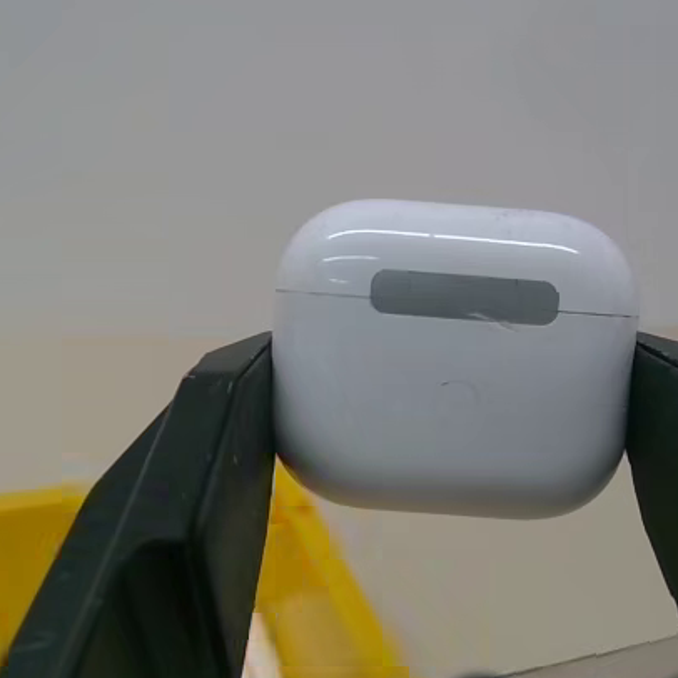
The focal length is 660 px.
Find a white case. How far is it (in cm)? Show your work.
Pixel: (455, 343)
Opposite edges: (273, 345), (628, 372)
Size in the image = sqrt((628 - 273)^2 + (372 - 345)^2) = 356 px
Actual size ≈ 4.8 cm
Depth = focal length * actual size / size in the image = 660 * 4.8 / 356 = 8.9 cm
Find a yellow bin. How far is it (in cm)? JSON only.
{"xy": [5, 536], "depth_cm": 20.9}
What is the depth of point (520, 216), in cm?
9.1
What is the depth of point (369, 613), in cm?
19.8
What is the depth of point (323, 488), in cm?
9.1
